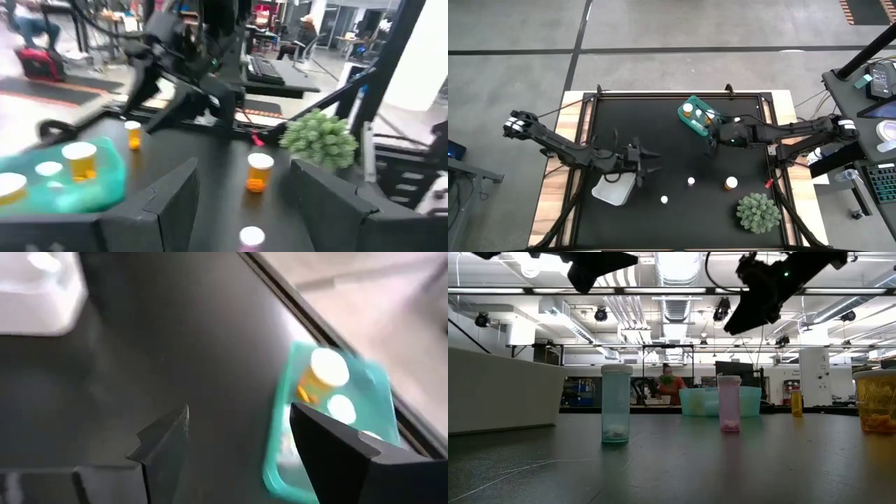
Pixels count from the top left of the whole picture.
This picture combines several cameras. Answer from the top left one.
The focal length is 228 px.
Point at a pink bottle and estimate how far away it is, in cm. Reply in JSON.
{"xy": [250, 237], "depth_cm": 28.3}
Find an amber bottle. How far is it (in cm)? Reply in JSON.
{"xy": [259, 171], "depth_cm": 42.2}
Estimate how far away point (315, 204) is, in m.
0.083
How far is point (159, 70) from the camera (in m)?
0.311
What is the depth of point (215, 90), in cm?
28.4
